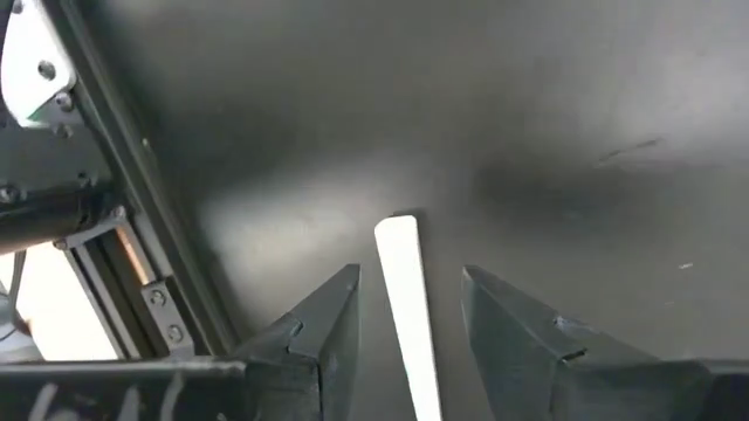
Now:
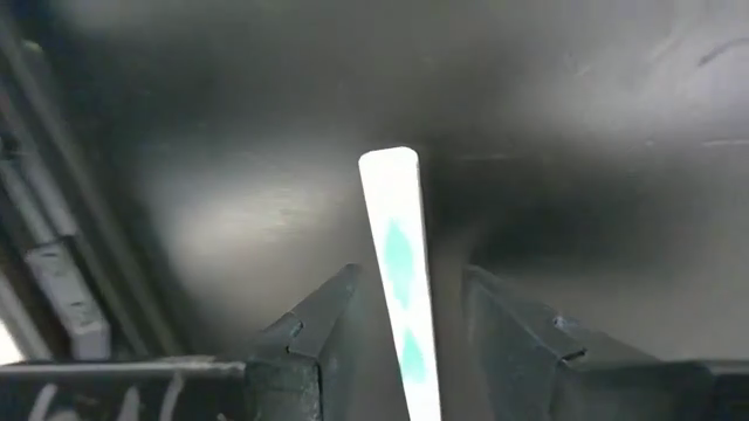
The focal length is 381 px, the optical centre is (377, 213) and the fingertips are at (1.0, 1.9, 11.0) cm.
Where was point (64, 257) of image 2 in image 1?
[165, 292]
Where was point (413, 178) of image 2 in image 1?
[414, 235]
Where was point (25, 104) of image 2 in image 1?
[140, 184]
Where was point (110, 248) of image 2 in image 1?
[194, 285]
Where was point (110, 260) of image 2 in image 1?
[194, 294]
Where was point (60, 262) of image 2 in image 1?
[162, 295]
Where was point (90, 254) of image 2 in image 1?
[182, 290]
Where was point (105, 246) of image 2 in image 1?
[191, 284]
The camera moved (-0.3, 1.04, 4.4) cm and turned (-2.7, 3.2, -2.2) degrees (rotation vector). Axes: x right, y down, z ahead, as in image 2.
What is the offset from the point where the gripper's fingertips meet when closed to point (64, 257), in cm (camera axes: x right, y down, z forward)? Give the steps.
Match in image 1: (165, 292)
Lens distortion: small
With the camera's turn undone = (165, 292) rotated by (2.7, -3.2, 2.2) degrees = (135, 267)
Shift in x = 135 - 64 = 71 px
Pixels from centre = 135 - 377 = -242 px
Depth = (focal length · move right - pixels from centre · move ahead) / shift = (381 · (-0.3) - (-242) · 4.4) / 71 = (-114.3 - (-1064.8)) / 71 = 950.5 / 71 = 13.4 cm
Right of the camera ≈ -11.2 cm
Down from the camera ≈ 1.6 cm
Offset = (right, down, depth) - fingertips = (-11.2, 1.6, 13.4) - (1.0, 1.9, 11.0) = (-12.2, -0.3, 2.4) cm
If I closed now, would that point be between the fingertips? no
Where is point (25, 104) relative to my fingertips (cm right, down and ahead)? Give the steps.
Match in image 1: (140, 184)
Lens distortion: small
With the camera's turn undone = (140, 184) rotated by (2.7, -3.2, 2.2) degrees = (110, 155)
Shift in x = 110 - 25 = 85 px
Pixels from centre = 110 - 377 = -267 px
Depth = (focal length · move right - pixels from centre · move ahead) / shift = (381 · (-0.3) - (-267) · 4.4) / 85 = (-114.3 - (-1174.8)) / 85 = 1060.5 / 85 = 12.5 cm
Right of the camera ≈ -11.7 cm
Down from the camera ≈ -3.6 cm
Offset = (right, down, depth) - fingertips = (-11.7, -3.6, 12.5) - (1.0, 1.9, 11.0) = (-12.7, -5.5, 1.5) cm
If I closed now, would that point be between the fingertips? no
